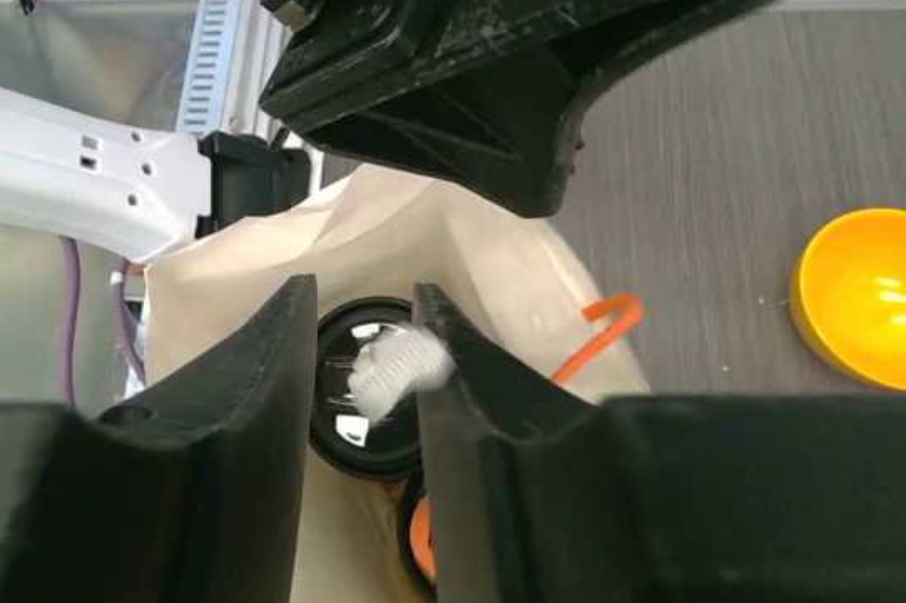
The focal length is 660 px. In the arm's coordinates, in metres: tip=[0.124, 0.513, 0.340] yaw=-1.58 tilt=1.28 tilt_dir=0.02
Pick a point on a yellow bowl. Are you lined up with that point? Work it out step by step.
Yellow bowl: at (848, 289)
Spot straight below the gripper: (406, 432)
Offset right in the picture ≈ 0.290 m
Offset up in the picture ≈ 0.085 m
Picture right, in the arm's axes = (cos(yaw), sin(yaw)) = (cos(-1.58), sin(-1.58)) = (-0.009, -1.000)
Picture up, in the arm's axes = (-sin(yaw), cos(yaw)) = (1.000, -0.009)
Move = offset right * picture right + offset up * picture up = 0.290 * (-0.009, -1.000) + 0.085 * (1.000, -0.009) = (0.082, -0.291) m
Goal = tip + move = (0.124, 0.513) + (0.082, -0.291) = (0.206, 0.222) m
Distance to move = sqrt(0.082^2 + (-0.291)^2) = 0.302 m
Lined up (within 0.02 m)? 0.302 >= 0.02, so no
